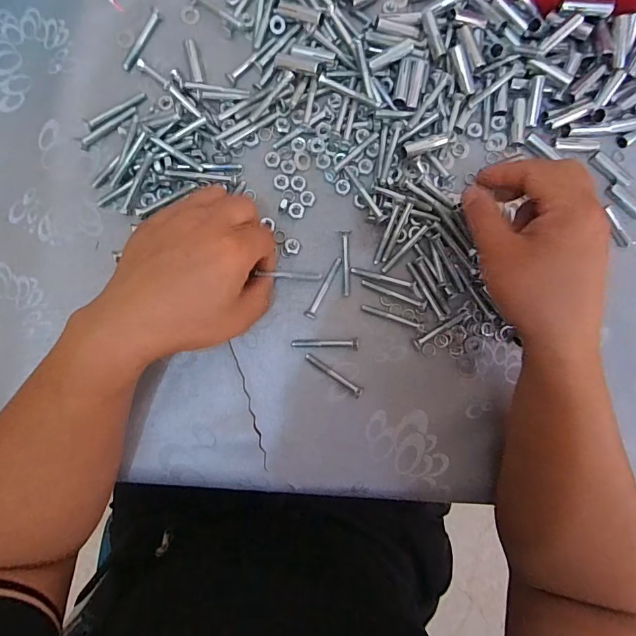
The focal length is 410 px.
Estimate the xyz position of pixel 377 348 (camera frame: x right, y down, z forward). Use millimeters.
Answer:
(51, 26, 352)

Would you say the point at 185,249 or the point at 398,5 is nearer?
the point at 185,249

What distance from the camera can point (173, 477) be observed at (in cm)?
33.9

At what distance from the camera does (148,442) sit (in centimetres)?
33.7

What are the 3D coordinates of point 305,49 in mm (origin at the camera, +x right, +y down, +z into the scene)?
(-10, -223, 342)

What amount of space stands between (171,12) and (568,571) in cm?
54.3

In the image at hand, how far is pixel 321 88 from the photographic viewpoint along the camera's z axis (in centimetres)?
35.0

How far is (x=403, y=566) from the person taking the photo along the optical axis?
520mm

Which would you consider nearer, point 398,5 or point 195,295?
point 195,295

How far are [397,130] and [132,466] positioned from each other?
1.158 feet

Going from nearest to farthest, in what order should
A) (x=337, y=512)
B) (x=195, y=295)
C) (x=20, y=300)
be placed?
1. (x=195, y=295)
2. (x=20, y=300)
3. (x=337, y=512)

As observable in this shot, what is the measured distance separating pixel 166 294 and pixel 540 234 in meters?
0.24

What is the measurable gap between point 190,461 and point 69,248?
20.1 centimetres

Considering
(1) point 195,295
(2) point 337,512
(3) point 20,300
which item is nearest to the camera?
(1) point 195,295

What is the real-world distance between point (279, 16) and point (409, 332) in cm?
29.1

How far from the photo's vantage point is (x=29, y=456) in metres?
0.26

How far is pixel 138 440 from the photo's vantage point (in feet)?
1.10

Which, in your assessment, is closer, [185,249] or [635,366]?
[185,249]

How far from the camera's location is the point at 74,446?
26.6 cm

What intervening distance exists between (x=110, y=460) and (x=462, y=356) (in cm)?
28.6

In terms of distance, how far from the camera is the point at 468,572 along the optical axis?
58.5 cm

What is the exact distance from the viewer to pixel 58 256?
1.108ft

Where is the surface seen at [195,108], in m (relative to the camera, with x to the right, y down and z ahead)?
(-0.100, -0.171, 0.337)
